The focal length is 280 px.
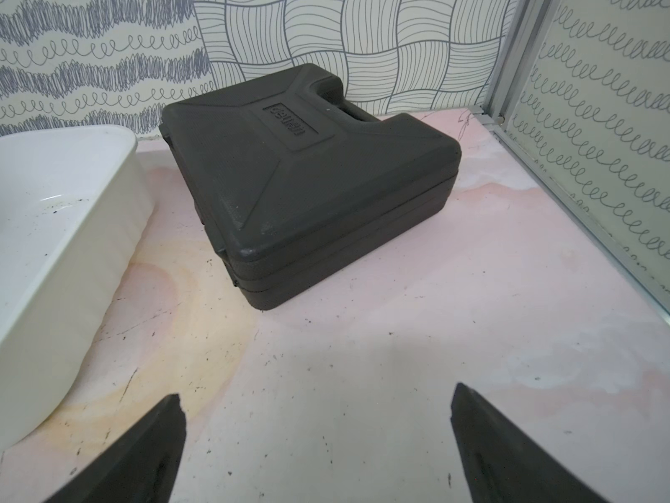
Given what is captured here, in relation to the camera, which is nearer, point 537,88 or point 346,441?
point 346,441

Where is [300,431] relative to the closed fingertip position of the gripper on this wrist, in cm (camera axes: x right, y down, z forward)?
(-1.3, 4.3, 5.9)

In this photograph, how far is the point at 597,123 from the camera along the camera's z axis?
0.31 metres

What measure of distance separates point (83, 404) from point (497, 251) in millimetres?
301

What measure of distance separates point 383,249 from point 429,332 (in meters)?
0.07

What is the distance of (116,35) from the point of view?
0.30 metres

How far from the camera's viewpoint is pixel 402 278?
0.22 meters

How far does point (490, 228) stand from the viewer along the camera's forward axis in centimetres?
24.9

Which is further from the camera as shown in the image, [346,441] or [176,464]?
[346,441]

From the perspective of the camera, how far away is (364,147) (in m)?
0.21

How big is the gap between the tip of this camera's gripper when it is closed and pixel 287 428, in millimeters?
76

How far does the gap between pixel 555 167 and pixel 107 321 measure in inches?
19.15

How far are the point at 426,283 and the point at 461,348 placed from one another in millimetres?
48

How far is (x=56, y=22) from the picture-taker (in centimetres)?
28.9

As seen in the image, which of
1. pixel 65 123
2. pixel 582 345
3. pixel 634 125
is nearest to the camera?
pixel 582 345

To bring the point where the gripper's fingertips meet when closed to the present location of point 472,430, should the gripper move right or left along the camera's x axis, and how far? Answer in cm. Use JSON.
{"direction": "right", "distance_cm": 4.7}

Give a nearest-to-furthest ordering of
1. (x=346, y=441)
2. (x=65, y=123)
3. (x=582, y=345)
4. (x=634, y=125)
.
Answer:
(x=346, y=441), (x=582, y=345), (x=634, y=125), (x=65, y=123)

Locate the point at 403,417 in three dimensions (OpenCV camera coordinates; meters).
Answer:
(0.037, 0.085, 0.160)

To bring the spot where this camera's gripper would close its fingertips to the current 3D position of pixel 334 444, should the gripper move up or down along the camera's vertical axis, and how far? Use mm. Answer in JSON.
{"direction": "down", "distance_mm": 47}

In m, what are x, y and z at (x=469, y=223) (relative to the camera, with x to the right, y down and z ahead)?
(0.115, -0.023, 0.253)

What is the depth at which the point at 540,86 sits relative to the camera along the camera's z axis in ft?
1.21

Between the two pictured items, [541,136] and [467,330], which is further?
[541,136]

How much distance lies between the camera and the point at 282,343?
7.28 inches

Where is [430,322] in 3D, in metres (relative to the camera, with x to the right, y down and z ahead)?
(0.063, 0.044, 0.195)

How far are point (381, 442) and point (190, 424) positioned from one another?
106 mm

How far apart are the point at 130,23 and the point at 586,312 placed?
1.642ft

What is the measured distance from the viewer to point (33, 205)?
10.14 inches
